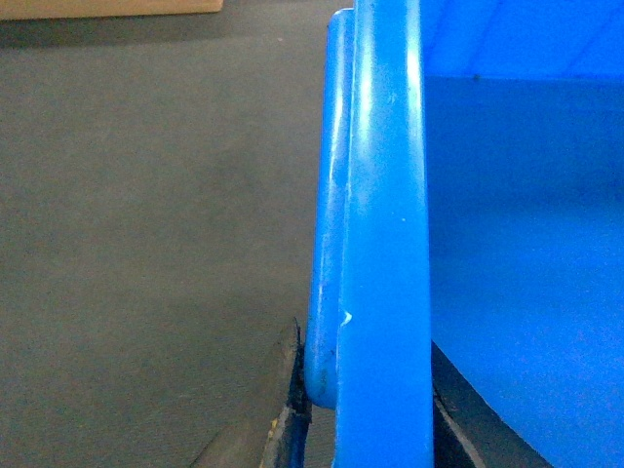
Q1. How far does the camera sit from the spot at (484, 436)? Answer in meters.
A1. Approximately 0.067 meters.

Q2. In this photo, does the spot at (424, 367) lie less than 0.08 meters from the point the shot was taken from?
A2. Yes.

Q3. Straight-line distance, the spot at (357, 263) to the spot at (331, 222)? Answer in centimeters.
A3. Approximately 1.4 centimeters.

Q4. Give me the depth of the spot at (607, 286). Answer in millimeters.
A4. Approximately 235 millimeters.

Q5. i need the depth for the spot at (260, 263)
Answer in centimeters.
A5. Approximately 42.5 centimeters.

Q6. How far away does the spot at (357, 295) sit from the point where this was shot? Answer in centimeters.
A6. Approximately 6.6 centimeters.

